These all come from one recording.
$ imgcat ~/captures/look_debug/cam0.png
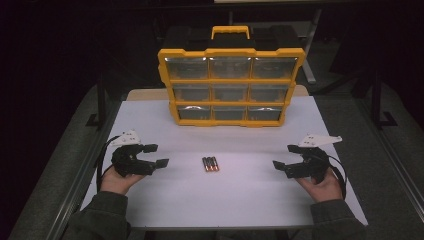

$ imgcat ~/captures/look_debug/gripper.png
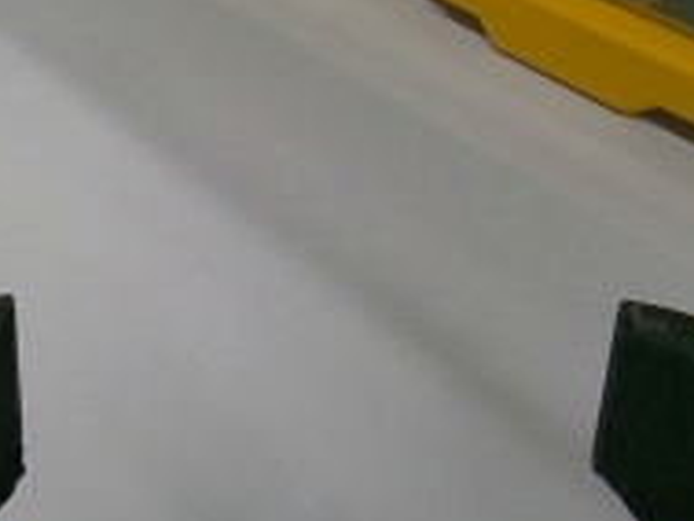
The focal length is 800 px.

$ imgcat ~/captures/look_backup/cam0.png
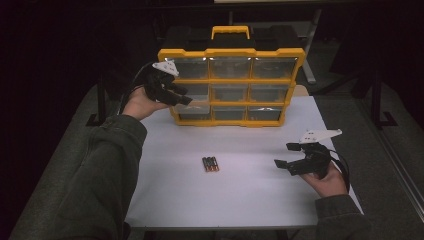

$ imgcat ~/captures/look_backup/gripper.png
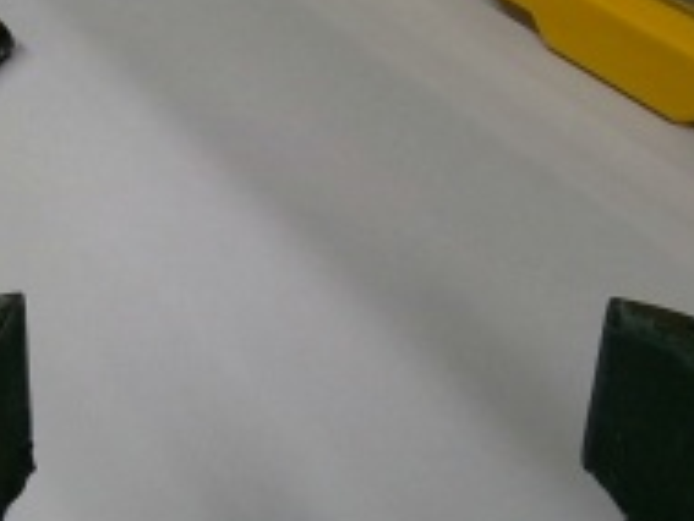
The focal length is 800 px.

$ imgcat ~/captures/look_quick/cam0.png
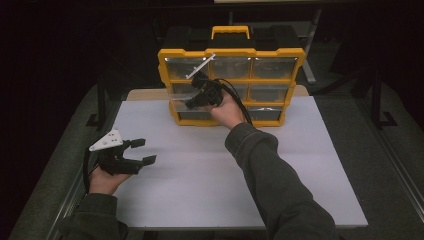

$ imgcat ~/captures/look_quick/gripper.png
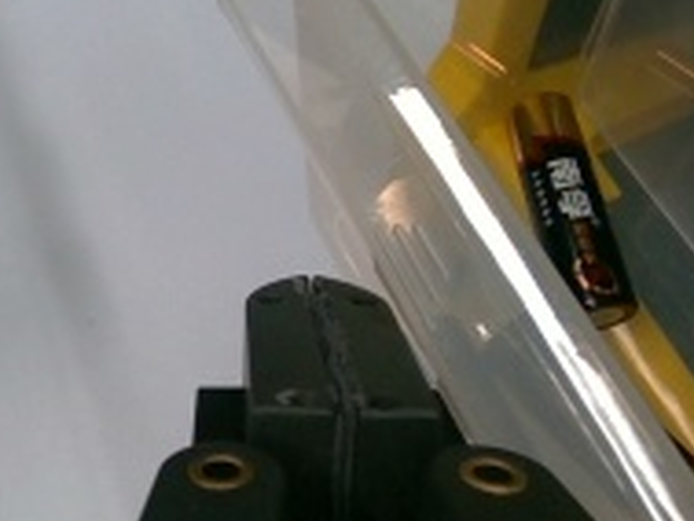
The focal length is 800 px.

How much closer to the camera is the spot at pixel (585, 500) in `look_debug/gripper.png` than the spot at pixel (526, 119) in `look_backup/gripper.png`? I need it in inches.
2.7
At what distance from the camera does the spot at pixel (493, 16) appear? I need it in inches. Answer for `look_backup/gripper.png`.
11.1
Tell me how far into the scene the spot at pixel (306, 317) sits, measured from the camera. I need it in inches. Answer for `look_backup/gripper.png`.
8.2
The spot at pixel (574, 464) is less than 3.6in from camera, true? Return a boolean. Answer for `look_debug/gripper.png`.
false
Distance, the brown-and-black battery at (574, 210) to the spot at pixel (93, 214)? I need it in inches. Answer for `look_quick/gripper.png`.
7.9
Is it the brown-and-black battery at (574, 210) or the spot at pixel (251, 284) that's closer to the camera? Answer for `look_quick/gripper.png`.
brown-and-black battery at (574, 210)
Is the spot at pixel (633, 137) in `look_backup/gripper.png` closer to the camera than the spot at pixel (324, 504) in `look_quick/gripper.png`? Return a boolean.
false
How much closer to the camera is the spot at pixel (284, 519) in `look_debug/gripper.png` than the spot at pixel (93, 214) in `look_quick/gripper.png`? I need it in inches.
5.4
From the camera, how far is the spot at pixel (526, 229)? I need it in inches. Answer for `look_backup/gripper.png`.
9.0
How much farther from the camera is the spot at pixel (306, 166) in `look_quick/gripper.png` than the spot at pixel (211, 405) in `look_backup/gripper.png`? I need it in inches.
5.3
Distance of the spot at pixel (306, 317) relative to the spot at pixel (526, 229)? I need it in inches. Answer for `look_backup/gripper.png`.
2.6
